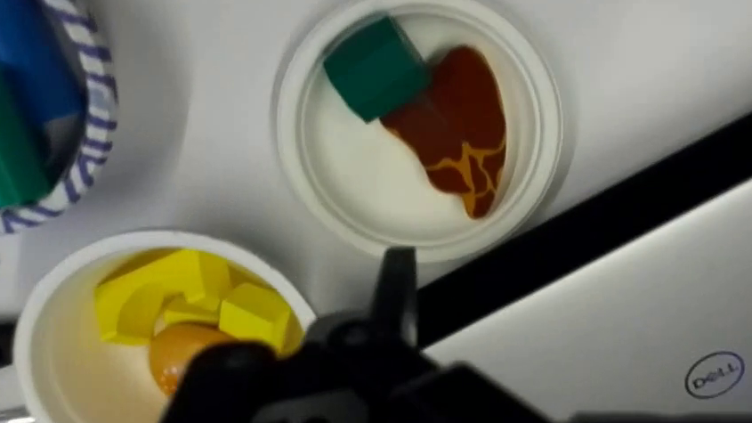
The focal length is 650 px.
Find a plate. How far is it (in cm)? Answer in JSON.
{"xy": [346, 179], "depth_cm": 36.2}
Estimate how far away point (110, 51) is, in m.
0.333
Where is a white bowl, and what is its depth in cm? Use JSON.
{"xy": [39, 357], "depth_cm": 32.4}
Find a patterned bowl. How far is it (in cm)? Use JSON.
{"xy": [101, 108], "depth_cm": 30.7}
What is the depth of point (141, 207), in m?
0.360
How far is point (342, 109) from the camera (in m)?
0.350
